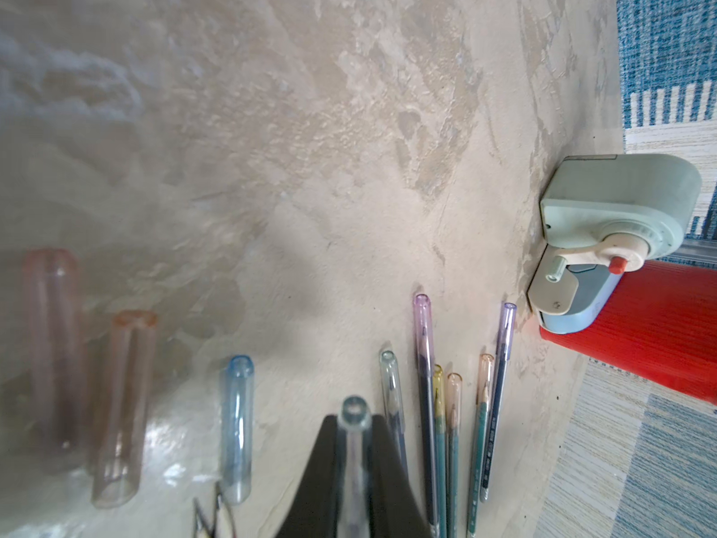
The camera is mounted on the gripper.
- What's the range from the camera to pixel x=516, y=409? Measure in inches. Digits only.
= 13
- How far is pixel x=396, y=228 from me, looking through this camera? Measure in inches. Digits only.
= 6
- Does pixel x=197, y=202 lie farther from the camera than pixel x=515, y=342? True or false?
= False
